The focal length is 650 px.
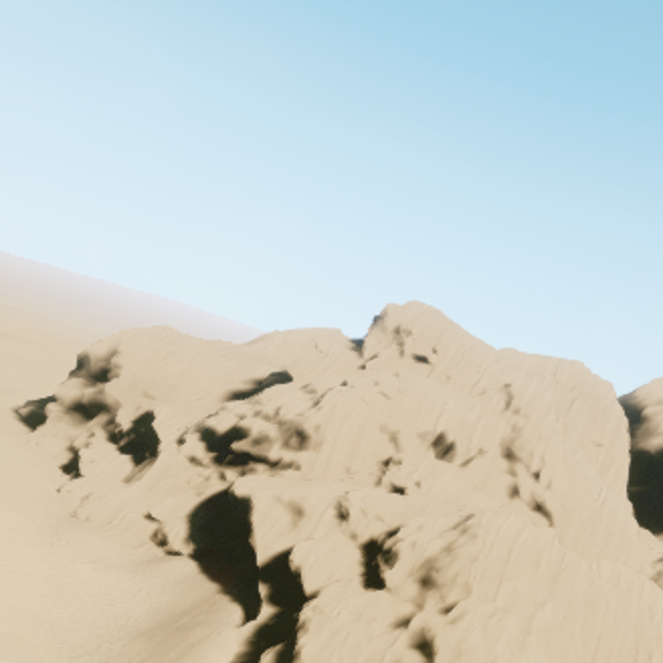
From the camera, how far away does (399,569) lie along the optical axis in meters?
34.9

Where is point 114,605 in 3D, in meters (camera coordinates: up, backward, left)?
(-16.90, -38.12, 13.21)

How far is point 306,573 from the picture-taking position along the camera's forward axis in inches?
1443

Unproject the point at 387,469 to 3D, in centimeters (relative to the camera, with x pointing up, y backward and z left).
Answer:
(-1143, -5074, -453)

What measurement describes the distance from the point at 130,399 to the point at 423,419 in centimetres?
3268

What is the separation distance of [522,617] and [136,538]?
3071 centimetres

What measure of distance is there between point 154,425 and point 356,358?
20806 mm

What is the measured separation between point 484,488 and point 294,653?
26679 mm

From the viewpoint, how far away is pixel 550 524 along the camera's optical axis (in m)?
49.1

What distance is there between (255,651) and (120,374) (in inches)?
1779

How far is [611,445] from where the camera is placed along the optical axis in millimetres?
63819

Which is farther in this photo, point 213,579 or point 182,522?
point 182,522

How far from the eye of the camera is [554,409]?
5999 centimetres

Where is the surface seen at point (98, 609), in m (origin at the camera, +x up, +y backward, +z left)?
(-16.72, -37.20, 13.85)

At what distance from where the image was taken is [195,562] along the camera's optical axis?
45.8 meters

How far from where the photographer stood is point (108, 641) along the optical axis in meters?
34.0

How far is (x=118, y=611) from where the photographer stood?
3754cm

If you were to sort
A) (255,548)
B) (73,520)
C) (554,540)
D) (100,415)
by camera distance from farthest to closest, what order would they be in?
1. (100,415)
2. (73,520)
3. (255,548)
4. (554,540)

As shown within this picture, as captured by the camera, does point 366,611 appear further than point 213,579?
No

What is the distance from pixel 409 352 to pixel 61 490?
1358 inches

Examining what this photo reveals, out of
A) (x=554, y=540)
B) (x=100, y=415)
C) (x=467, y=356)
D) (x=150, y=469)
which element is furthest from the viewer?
(x=100, y=415)

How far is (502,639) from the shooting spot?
28.6 meters

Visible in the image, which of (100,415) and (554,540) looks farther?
(100,415)
